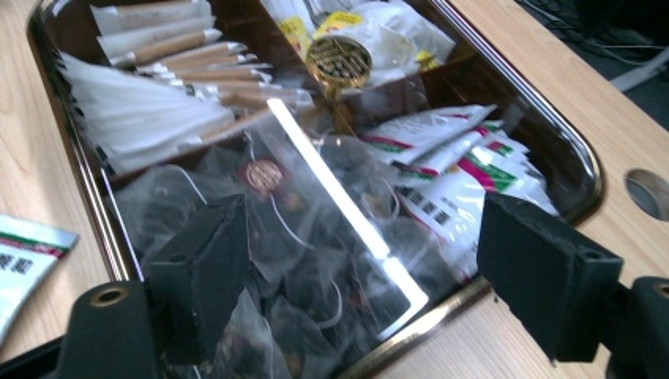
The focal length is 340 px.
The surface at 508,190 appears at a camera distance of 0.186m.
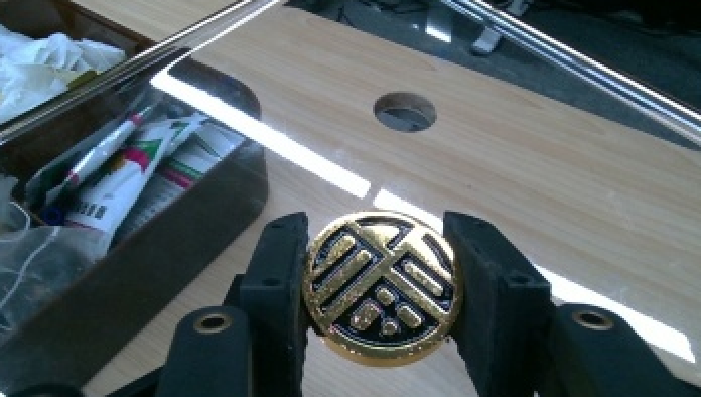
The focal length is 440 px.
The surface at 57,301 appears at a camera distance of 0.165m.
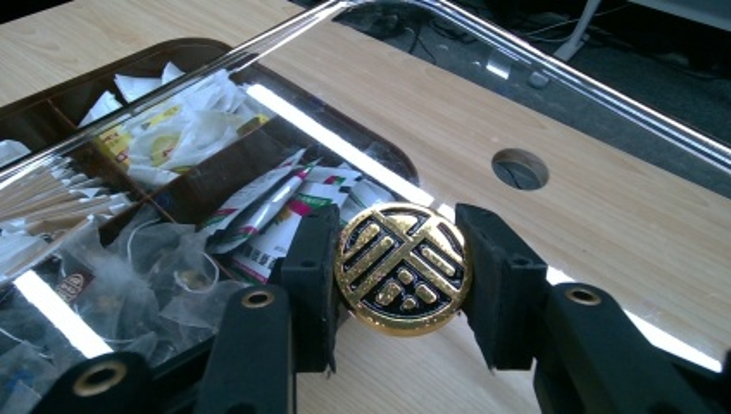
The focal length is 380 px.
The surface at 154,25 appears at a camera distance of 0.436m.
